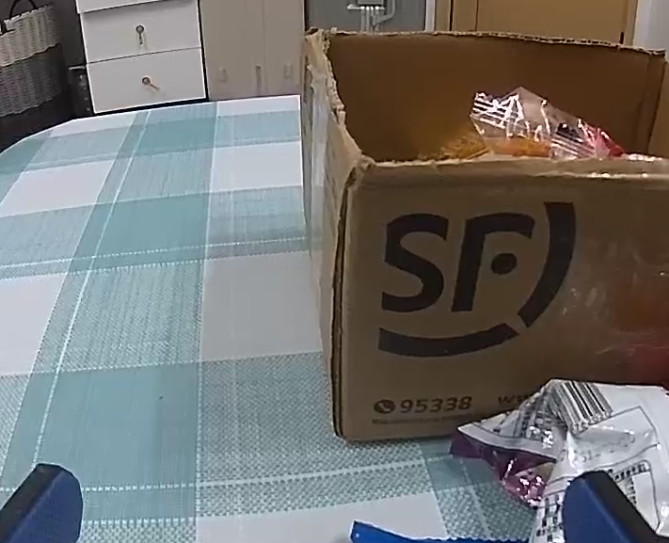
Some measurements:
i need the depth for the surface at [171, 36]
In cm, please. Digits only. 160
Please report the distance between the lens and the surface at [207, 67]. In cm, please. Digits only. 167
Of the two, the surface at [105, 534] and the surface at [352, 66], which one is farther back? surface at [352, 66]
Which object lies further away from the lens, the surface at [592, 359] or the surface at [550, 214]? surface at [592, 359]
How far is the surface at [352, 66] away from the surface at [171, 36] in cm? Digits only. 154
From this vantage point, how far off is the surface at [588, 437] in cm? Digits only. 15
